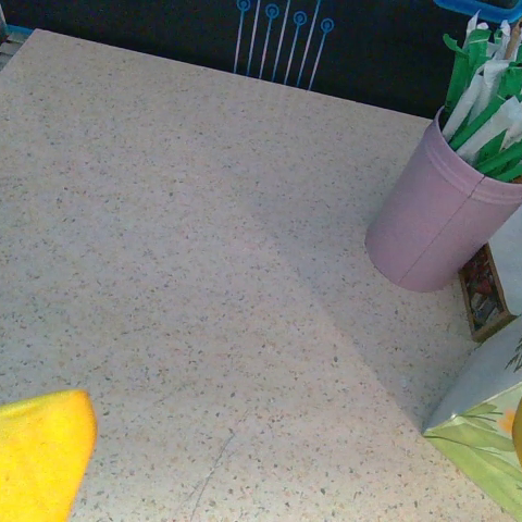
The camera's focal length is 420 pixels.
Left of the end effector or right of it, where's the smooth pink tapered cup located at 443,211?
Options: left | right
right
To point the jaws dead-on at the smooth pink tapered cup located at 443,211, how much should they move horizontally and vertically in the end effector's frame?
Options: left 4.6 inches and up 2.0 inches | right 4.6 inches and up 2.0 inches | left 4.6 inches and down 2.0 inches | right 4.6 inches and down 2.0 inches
right 4.6 inches and down 2.0 inches
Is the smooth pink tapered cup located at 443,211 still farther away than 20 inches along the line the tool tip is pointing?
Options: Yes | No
No
